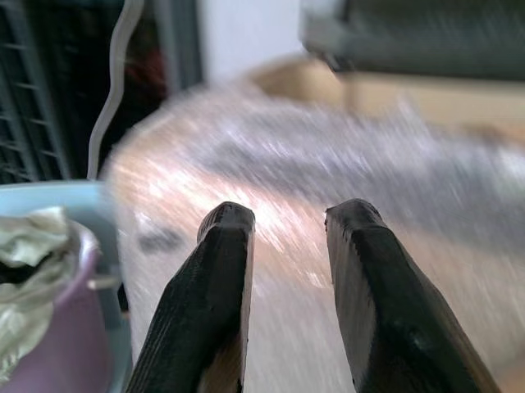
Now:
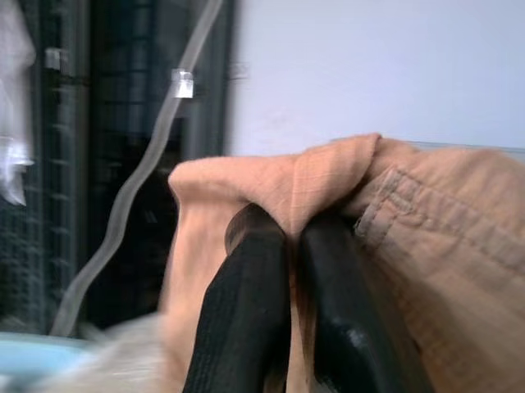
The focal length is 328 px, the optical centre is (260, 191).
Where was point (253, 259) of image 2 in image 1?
on the gripper
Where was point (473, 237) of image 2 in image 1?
out of view
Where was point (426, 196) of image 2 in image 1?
out of view
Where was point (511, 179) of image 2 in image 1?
out of view
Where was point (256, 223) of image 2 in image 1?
on the gripper
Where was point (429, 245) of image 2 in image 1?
out of view
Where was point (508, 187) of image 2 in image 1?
out of view
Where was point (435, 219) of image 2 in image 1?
out of view
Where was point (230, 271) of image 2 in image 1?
on the gripper
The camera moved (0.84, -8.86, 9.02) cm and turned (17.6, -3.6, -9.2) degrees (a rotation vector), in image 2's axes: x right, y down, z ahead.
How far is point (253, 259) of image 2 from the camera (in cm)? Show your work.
Same point in image 1: it moves with the camera, so can't triangulate
Depth by eye ≈ 6.3 cm
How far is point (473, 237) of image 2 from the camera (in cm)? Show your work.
Same point in image 1: out of view, so can't triangulate
Depth by eye ≈ 7.0 cm
